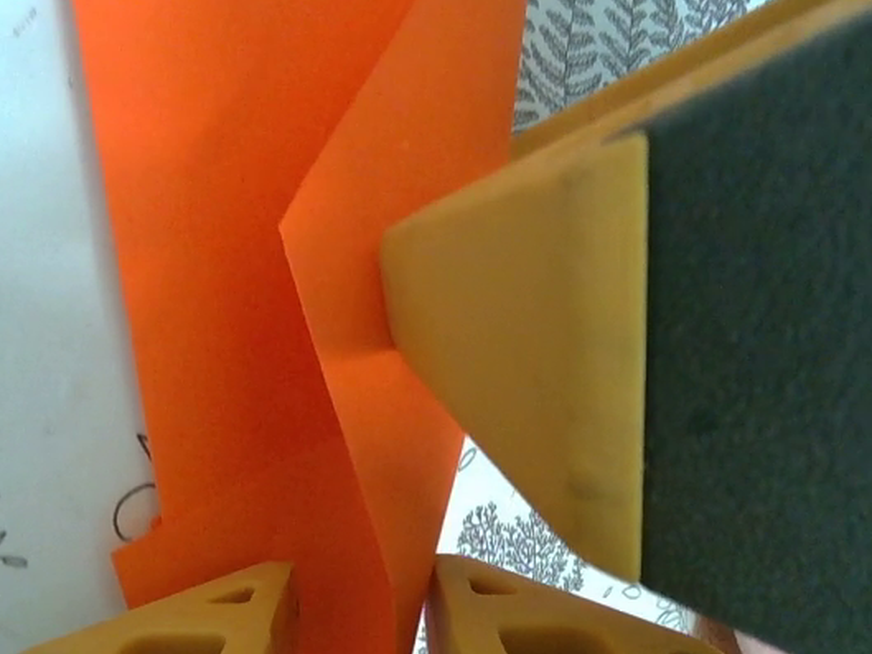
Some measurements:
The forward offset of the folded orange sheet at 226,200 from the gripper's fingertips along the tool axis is 2.1 cm.
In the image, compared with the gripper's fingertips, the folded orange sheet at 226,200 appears higher.
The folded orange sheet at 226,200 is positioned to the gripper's left.
